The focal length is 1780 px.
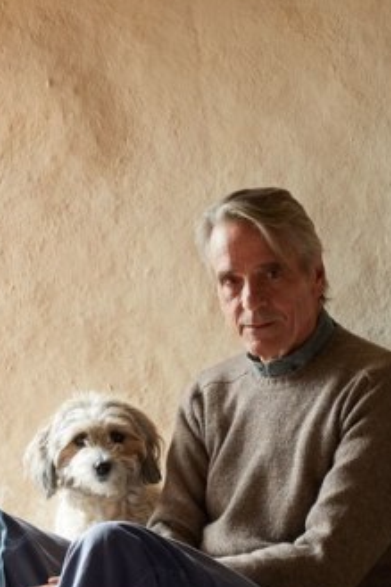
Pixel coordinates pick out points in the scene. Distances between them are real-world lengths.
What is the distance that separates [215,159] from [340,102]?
339 millimetres

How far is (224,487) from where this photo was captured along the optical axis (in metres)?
3.54

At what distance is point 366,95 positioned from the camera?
3701mm

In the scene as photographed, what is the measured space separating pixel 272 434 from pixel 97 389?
0.74 m

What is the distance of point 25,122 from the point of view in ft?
13.7

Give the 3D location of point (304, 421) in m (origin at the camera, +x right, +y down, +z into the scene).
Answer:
(0.21, 0.25, 3.41)

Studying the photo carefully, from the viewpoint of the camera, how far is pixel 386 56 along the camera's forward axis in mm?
3671

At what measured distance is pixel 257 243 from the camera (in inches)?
135

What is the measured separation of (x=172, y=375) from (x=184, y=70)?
69 cm

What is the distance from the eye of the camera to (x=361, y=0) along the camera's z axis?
371cm

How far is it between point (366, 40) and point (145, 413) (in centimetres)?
97

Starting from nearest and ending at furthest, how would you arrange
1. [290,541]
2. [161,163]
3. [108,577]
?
[108,577], [290,541], [161,163]

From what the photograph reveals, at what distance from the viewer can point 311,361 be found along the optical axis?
3463 millimetres

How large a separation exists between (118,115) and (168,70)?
16 cm

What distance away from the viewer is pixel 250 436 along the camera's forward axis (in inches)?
138

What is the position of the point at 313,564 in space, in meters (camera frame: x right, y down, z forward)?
(0.21, 0.48, 3.15)

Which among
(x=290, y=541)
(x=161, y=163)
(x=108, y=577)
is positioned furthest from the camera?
(x=161, y=163)

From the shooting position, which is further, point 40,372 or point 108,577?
point 40,372

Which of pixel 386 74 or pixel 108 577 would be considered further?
pixel 386 74

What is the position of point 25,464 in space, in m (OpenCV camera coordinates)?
(-0.36, 0.37, 3.81)

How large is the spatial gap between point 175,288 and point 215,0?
25.4 inches

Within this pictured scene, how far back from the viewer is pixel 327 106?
3765 millimetres

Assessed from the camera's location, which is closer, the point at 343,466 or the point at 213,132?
the point at 343,466
